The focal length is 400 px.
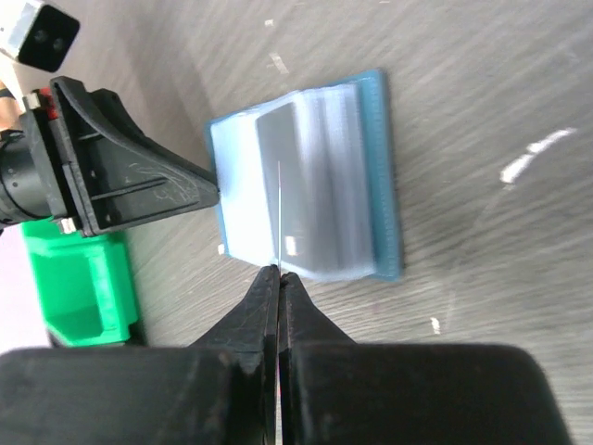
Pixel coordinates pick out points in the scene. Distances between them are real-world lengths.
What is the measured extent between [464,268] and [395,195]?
47 mm

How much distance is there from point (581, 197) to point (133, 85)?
0.37m

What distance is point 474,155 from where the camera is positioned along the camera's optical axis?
169 millimetres

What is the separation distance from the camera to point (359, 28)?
0.20 m

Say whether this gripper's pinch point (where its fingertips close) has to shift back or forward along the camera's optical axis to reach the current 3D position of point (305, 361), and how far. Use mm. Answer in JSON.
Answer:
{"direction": "back", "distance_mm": 113}

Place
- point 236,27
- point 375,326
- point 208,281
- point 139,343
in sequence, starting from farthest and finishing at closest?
point 139,343
point 208,281
point 236,27
point 375,326

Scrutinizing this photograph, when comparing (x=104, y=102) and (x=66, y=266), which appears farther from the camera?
(x=66, y=266)

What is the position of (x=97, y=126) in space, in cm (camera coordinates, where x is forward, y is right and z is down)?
(24.4, -12.3, -5.9)

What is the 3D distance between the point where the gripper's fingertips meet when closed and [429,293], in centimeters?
8.7

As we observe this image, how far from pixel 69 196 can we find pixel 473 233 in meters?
0.24

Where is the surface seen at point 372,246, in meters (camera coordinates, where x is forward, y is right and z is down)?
(0.209, 0.039, 0.012)

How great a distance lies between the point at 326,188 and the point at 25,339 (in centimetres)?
82.3

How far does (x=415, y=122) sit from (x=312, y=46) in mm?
76

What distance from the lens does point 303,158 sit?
7.72 inches

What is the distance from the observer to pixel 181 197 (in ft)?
0.87

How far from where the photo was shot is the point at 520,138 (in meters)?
0.15

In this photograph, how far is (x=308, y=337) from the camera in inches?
3.22

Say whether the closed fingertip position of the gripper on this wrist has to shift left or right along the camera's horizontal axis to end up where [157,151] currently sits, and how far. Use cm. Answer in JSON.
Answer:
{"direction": "left", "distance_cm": 8.7}

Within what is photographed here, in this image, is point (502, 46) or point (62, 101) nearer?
point (502, 46)

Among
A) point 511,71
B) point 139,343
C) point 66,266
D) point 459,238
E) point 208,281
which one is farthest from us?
point 66,266

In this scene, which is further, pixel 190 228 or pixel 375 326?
pixel 190 228

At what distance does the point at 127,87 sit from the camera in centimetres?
39.3

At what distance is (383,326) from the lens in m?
0.22

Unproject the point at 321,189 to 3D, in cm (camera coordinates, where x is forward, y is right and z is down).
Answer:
(19.8, 1.2, -1.6)

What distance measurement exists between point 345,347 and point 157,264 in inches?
16.70

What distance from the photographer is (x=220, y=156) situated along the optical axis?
0.27m

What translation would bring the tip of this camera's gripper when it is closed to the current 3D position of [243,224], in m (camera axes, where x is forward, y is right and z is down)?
(0.117, -0.029, -0.018)
